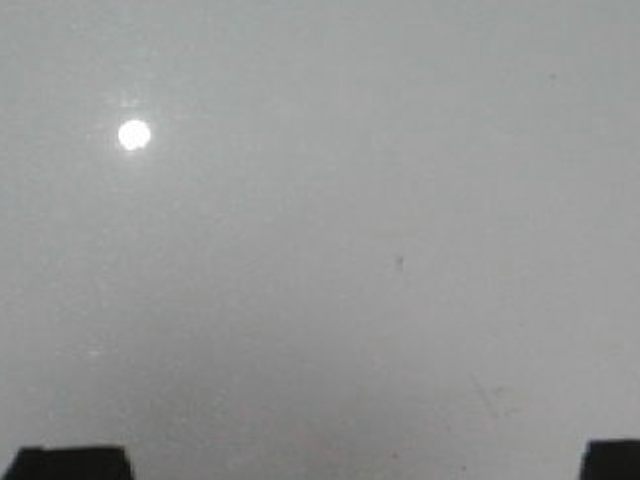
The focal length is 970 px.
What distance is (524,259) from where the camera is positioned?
0.38 metres

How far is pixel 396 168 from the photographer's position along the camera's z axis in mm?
398

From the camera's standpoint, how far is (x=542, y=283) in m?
0.37

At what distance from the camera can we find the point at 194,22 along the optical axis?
0.43 m

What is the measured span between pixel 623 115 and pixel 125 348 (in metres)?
0.22

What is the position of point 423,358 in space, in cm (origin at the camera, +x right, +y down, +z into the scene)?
(3.9, 4.5, 36.5)

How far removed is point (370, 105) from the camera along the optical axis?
16.17 inches

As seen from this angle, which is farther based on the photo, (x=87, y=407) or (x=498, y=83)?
(x=498, y=83)

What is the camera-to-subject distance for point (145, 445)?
0.36 meters

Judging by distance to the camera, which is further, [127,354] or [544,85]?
[544,85]

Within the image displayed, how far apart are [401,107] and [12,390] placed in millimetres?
192

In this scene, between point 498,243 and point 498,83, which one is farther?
point 498,83

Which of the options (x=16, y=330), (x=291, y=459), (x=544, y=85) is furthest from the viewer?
(x=544, y=85)

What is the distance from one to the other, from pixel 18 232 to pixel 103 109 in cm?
6.4

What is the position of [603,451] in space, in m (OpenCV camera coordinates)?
(0.031, 0.023, 0.107)

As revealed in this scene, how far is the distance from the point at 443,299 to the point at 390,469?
0.224 ft

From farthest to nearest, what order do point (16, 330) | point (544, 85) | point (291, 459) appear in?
1. point (544, 85)
2. point (16, 330)
3. point (291, 459)

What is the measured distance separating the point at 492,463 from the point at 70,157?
0.21m

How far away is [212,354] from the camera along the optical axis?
37.1 centimetres

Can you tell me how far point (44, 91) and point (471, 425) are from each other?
0.752 ft

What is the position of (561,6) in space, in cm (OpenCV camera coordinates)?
(10.5, -10.1, 42.5)

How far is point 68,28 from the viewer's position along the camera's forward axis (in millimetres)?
437

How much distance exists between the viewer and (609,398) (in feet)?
1.16
